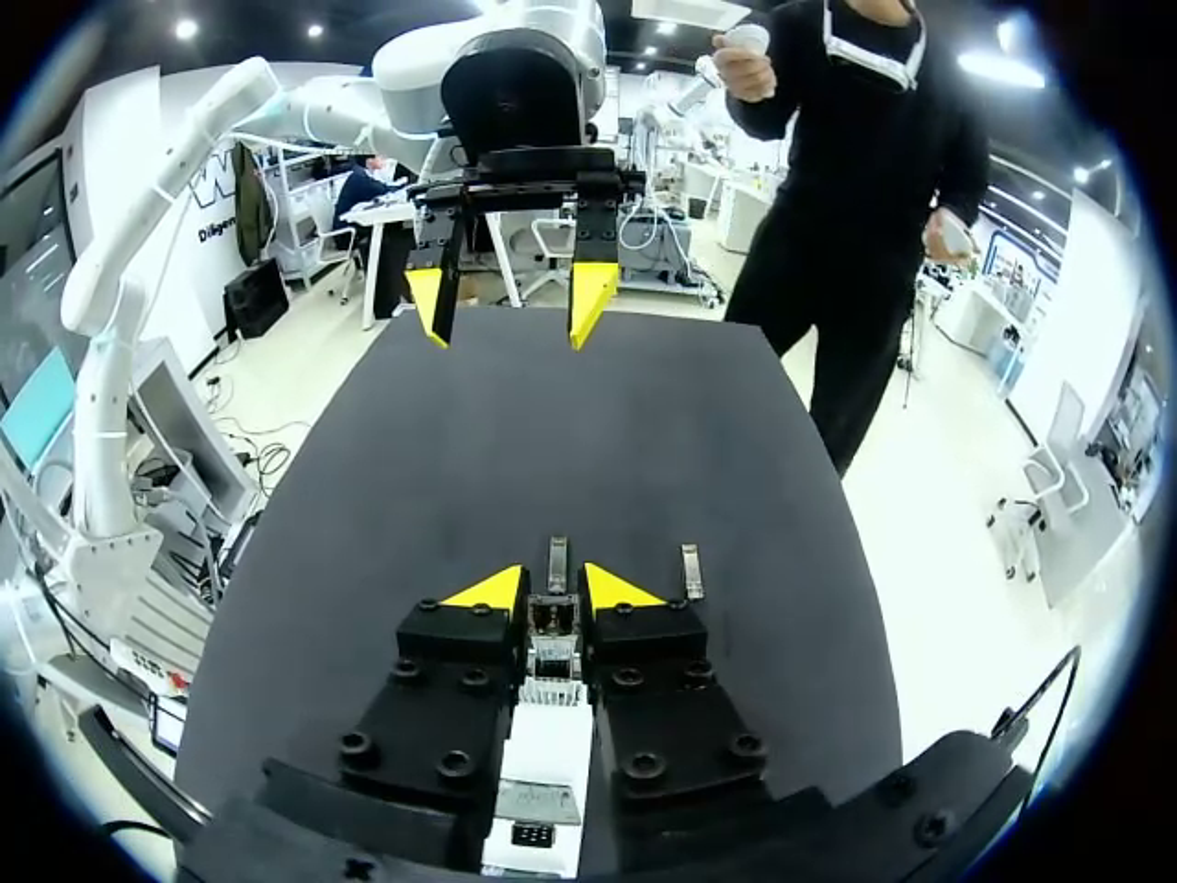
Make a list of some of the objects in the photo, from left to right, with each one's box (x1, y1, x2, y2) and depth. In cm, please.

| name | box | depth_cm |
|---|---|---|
| black box | [223, 259, 289, 340] | 216.8 |
| white office chair | [305, 188, 355, 305] | 286.5 |
| white desk | [340, 201, 416, 329] | 164.9 |
| white office chair | [520, 212, 576, 304] | 213.7 |
| white desk | [682, 162, 730, 210] | 405.2 |
| white desk | [719, 180, 774, 254] | 291.9 |

